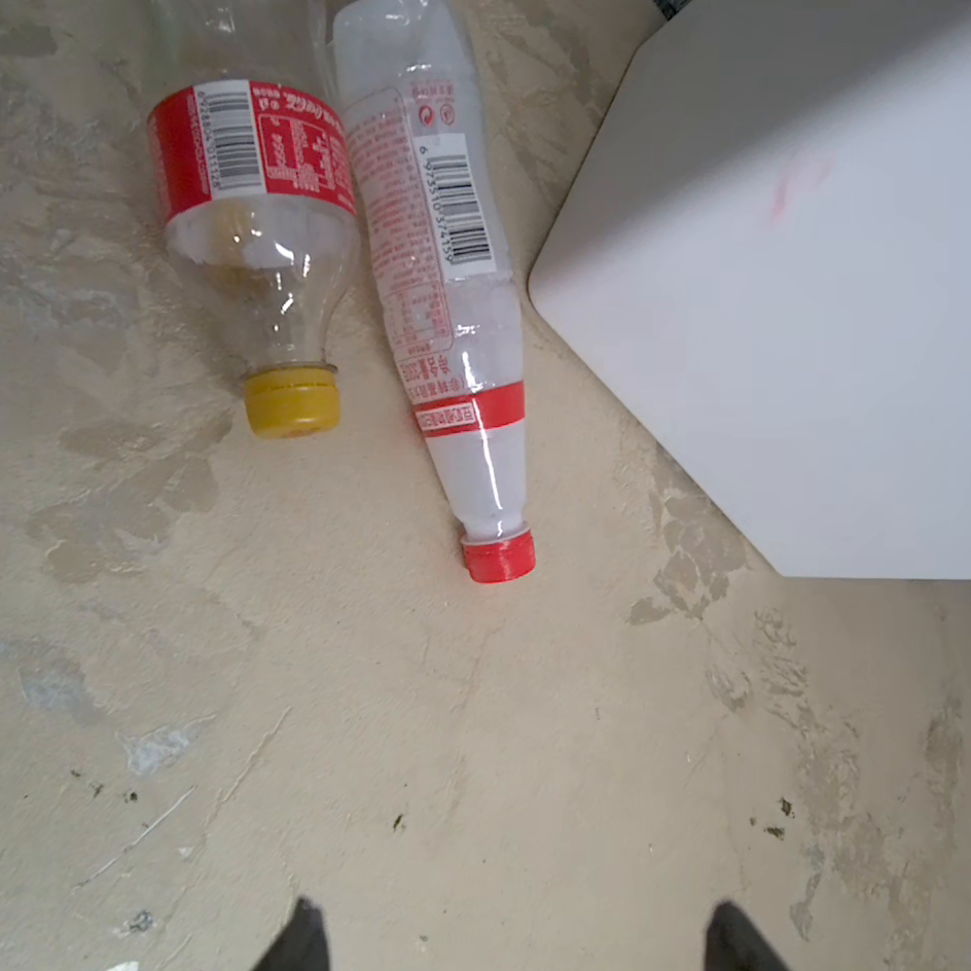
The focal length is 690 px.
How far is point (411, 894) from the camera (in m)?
0.28
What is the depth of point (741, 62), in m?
0.27
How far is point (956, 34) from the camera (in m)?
0.18
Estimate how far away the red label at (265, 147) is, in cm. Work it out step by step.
Real size ≈ 5.6 cm
Endpoints: (153, 153), (345, 144)
Size in the image = √((345 − 153)² + (153 − 144)²) = 192 px
Distance from the camera = focal length × real size ÷ size in the image = 690 × 5.6 ÷ 192 = 20.1 cm
